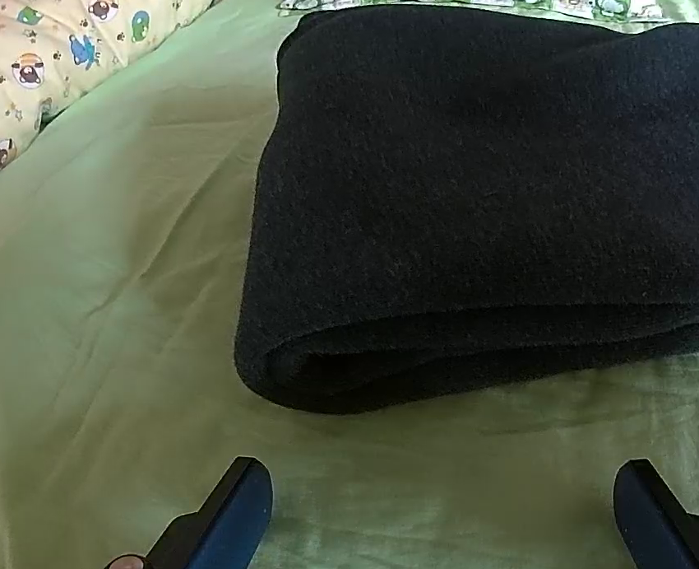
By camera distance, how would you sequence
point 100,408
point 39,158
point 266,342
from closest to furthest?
1. point 266,342
2. point 100,408
3. point 39,158

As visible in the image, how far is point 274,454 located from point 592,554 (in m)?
0.087

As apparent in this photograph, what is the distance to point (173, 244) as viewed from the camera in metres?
0.209

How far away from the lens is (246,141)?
262 millimetres

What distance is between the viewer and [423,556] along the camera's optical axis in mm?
106

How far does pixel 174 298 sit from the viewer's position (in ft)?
0.607

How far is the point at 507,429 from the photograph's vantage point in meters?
0.127

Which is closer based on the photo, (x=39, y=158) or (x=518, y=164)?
(x=518, y=164)

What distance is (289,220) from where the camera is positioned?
5.28 inches

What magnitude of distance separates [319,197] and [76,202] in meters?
0.189

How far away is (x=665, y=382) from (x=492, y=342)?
6.3cm

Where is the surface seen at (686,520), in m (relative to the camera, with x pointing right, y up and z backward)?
(0.061, -0.044, -0.071)

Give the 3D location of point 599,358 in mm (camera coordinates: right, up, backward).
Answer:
(73, -22, -136)

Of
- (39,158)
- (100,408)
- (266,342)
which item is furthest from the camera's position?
(39,158)

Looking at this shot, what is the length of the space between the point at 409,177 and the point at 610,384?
83 millimetres

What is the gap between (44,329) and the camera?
0.605ft

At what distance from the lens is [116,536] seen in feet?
0.388

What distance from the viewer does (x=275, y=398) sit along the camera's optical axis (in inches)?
5.28

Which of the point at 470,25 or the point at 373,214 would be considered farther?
the point at 470,25

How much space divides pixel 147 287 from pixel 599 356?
166mm

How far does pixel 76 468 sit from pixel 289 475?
2.85 inches

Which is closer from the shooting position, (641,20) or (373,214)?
(373,214)

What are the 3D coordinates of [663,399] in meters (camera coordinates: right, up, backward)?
(0.090, -0.033, -0.124)
